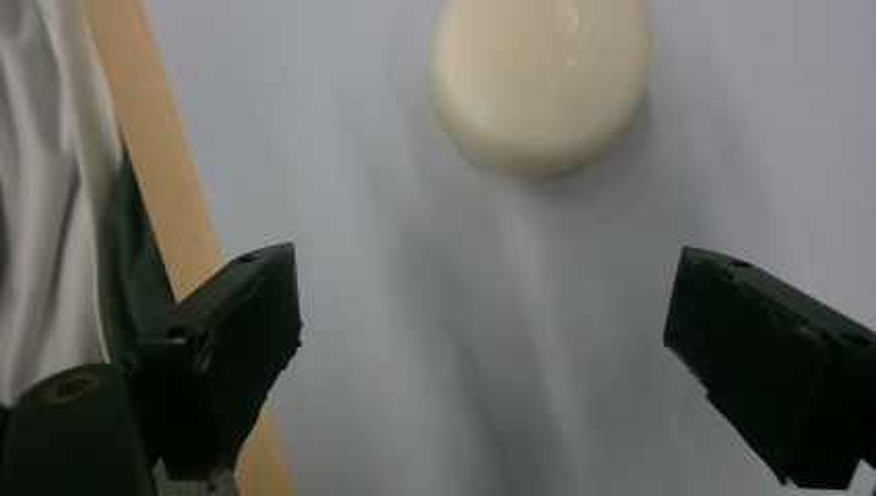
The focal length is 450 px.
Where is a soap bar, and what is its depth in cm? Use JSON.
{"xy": [540, 77], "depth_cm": 12.5}
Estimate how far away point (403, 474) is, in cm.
17.0
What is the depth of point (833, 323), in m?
0.06
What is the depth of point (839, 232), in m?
0.16
